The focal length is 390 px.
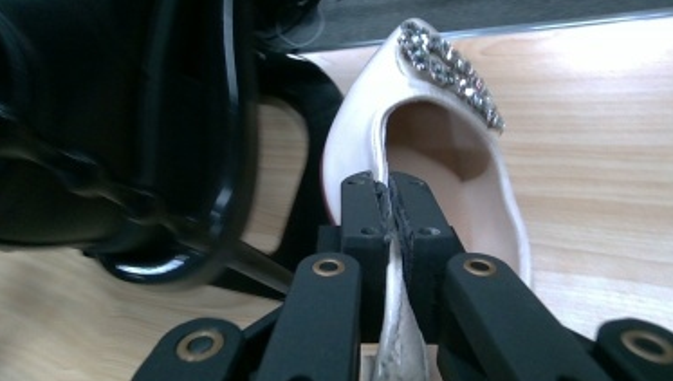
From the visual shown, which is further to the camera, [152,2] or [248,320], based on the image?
[248,320]

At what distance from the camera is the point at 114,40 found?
0.17m

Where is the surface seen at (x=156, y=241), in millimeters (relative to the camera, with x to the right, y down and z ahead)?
(-89, 25, 197)

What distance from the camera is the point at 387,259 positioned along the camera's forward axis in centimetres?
8.1

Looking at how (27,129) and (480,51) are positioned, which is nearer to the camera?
(27,129)

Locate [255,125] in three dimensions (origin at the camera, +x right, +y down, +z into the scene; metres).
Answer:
(-0.040, -0.033, 0.198)

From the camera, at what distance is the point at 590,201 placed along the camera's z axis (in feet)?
0.76

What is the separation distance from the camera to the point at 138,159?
6.92 inches

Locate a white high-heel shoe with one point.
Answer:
(437, 138)

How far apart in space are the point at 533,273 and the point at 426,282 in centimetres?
17.7

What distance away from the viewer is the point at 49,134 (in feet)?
0.47

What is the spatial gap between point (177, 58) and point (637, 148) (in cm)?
26.7

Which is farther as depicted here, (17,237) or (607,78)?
(607,78)

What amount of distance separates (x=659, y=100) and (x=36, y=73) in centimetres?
32.7

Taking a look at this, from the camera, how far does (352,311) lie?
0.06 meters

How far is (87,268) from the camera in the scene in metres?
0.40

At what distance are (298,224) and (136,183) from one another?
0.14 m

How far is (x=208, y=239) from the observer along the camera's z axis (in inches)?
7.54
